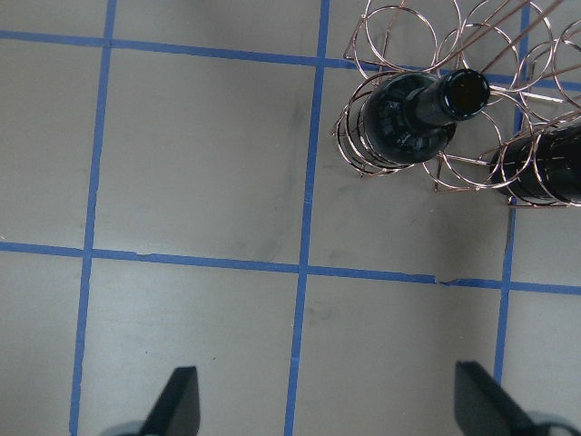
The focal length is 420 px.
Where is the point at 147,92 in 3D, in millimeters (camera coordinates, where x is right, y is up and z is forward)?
(-167, 139, 473)

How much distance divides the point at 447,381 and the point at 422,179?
0.769 feet

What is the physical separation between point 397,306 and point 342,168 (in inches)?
6.70

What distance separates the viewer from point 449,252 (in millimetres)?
483

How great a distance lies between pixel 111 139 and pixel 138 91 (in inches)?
2.45

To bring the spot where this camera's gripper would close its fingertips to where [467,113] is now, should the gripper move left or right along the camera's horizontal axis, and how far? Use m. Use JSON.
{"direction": "right", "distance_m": 0.084}

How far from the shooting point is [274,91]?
1.564ft

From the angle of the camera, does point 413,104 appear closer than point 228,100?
Yes

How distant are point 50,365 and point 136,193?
21.8cm

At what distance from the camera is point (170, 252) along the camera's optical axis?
1.558 feet

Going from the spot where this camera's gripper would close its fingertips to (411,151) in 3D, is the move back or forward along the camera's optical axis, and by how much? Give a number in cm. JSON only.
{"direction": "forward", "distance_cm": 16.1}

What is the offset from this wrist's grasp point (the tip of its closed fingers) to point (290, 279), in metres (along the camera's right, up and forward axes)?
(-0.017, -0.013, 0.319)

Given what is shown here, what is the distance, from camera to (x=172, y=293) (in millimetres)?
475

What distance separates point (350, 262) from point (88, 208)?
0.303m

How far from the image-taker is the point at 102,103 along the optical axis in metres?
0.472

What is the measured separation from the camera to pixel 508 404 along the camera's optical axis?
11.4 cm

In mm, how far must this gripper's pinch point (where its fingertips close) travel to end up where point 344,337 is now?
333

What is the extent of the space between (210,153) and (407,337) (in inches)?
12.14

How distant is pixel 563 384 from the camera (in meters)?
0.487

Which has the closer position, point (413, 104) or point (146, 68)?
point (413, 104)

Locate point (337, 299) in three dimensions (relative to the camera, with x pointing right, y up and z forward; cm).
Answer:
(4.7, -9.6, 48.0)

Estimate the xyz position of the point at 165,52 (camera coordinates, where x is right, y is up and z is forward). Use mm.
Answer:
(-147, 184, 473)

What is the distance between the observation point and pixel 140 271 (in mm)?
474

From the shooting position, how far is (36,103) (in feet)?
1.541

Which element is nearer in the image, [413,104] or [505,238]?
[413,104]
